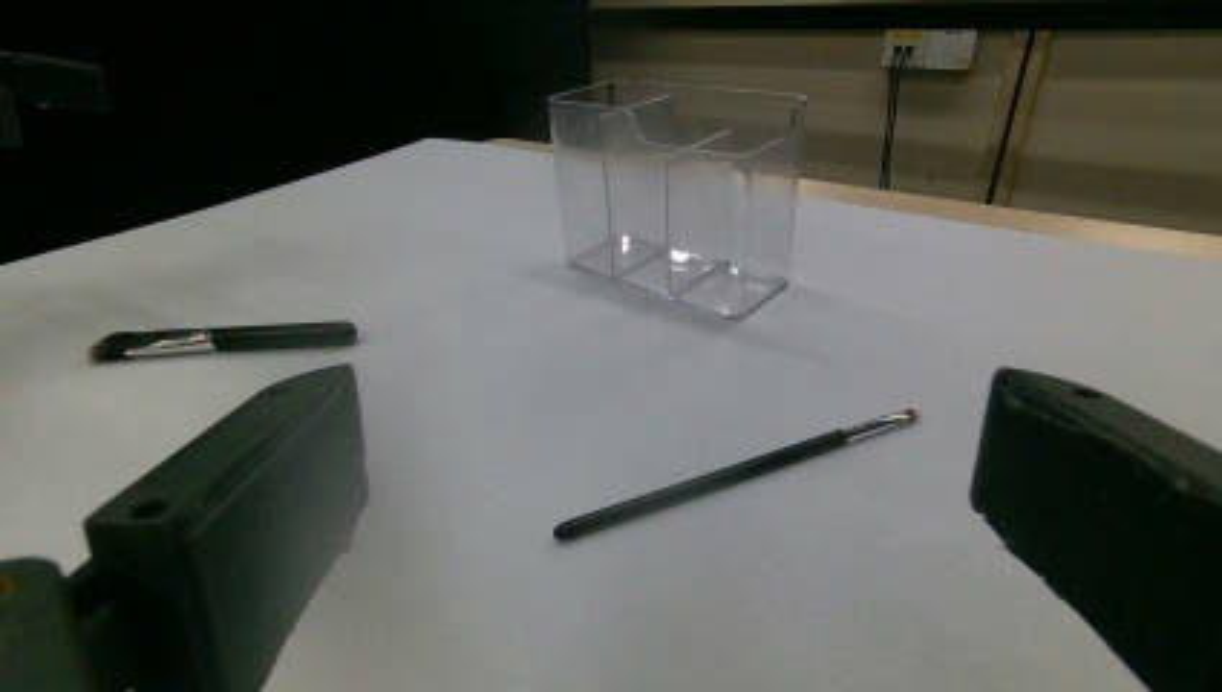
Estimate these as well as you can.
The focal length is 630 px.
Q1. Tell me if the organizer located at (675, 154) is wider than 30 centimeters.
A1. nope

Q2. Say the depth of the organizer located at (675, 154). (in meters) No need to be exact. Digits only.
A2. 0.30

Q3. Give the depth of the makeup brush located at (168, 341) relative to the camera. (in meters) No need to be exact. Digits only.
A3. 0.33

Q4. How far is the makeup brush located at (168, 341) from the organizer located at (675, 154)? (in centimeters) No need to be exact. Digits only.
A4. 28

